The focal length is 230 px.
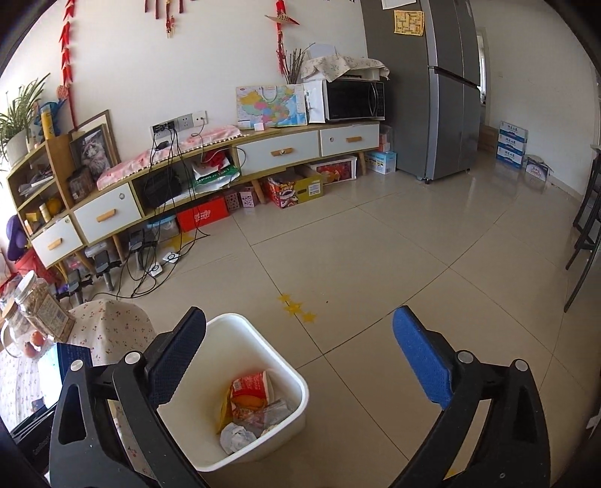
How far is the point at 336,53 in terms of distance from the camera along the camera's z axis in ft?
3.883

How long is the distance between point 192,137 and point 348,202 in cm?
89.3

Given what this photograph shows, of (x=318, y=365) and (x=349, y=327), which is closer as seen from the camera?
(x=318, y=365)

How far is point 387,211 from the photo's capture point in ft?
3.693

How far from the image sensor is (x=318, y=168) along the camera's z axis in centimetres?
135.5

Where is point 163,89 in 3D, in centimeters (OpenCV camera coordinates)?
(-75.5, -86.2, 89.1)

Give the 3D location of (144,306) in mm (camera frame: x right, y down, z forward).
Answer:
(-619, 243, 742)

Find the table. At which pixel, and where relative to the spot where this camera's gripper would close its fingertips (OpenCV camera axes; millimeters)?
(109, 319), offset (-391, 115, 204)

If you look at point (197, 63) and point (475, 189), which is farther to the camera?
point (475, 189)

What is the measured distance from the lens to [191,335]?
0.288 ft

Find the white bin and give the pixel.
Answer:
(289,379)

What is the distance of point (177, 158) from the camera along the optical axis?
91.2 centimetres

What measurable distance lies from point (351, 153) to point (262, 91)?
0.697m

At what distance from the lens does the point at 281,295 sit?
757 mm

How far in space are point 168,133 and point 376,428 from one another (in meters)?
1.448

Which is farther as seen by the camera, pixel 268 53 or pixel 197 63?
pixel 268 53

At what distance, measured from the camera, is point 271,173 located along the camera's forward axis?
1191 millimetres

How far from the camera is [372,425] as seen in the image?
0.390m

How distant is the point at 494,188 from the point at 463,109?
0.662m
